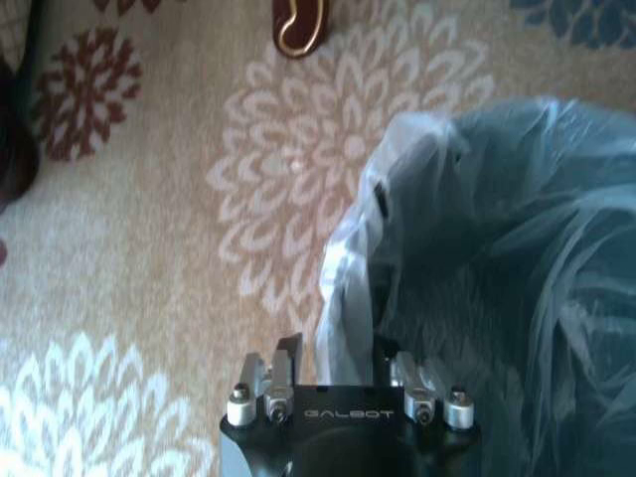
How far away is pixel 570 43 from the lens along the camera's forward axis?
447 millimetres

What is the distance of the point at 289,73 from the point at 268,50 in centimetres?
5.4

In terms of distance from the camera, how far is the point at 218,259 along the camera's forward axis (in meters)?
0.459

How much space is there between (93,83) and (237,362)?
486mm

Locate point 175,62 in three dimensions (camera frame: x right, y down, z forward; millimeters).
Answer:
(-257, -234, 563)

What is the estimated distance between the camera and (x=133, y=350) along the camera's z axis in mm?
447

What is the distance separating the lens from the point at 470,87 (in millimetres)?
453

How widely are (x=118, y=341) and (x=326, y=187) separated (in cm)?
33.7

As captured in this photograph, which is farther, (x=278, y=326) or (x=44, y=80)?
(x=44, y=80)

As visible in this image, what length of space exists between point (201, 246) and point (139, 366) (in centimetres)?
14.6

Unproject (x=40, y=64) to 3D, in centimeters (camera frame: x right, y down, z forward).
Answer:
(-54.4, -25.4, 62.1)

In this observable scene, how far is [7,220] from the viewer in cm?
53.8

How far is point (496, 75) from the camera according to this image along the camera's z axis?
1.482 ft

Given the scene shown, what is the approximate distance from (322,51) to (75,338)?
0.493 m

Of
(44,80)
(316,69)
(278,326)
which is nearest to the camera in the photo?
(278,326)

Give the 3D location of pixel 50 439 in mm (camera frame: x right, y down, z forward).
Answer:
(-370, 204, 436)

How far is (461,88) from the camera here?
456 mm

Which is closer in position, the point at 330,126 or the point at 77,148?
the point at 330,126

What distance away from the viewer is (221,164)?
0.497m

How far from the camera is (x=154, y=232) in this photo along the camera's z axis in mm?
486

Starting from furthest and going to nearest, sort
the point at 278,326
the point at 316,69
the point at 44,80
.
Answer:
the point at 44,80 > the point at 316,69 > the point at 278,326

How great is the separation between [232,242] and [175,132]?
186 mm

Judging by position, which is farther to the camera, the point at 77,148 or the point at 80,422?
the point at 77,148
